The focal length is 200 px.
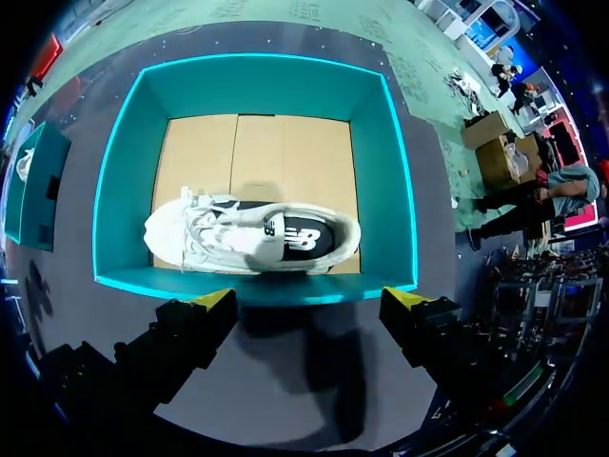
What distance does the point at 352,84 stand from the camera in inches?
10.00

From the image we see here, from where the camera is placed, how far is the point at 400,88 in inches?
57.89

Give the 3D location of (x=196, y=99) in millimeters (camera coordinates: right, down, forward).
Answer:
(-187, -200, 255)

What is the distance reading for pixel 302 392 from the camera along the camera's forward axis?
0.271m

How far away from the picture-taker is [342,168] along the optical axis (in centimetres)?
34.1

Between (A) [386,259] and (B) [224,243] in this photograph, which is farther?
(A) [386,259]

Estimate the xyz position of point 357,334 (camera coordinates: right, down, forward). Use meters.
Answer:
(0.086, 0.205, 0.310)

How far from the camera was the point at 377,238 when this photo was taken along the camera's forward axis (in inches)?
10.80

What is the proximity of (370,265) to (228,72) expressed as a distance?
354 mm

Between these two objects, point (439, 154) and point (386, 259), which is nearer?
point (386, 259)

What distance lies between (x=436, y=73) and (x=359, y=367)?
307.7 centimetres

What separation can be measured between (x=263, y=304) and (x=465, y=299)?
196.0 centimetres

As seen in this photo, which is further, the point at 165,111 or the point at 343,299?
the point at 165,111

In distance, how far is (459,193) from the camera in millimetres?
1420

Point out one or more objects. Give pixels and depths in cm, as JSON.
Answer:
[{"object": "white shoe", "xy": [253, 238], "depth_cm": 21.0}, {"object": "teal box", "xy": [257, 81], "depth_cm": 24.3}]

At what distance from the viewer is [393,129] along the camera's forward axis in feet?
0.732

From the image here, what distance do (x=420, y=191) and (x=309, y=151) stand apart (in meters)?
0.250

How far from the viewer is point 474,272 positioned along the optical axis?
4.470ft
